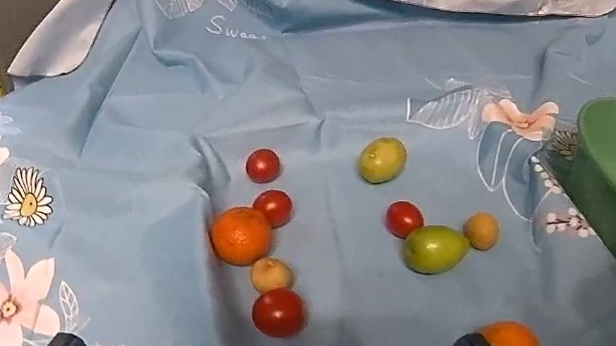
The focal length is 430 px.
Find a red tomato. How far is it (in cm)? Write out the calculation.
Pixel: (279, 309)
Edge pixels: (252, 312), (305, 312)
Span in pixels = 305 - 252 = 53 px
True span ≈ 3.1 cm
Distance from the camera = focal length * true span / span in pixels = 430 * 3.1 / 53 = 25.2 cm
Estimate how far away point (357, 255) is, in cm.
30.4
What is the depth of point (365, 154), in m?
0.343
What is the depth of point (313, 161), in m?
0.377
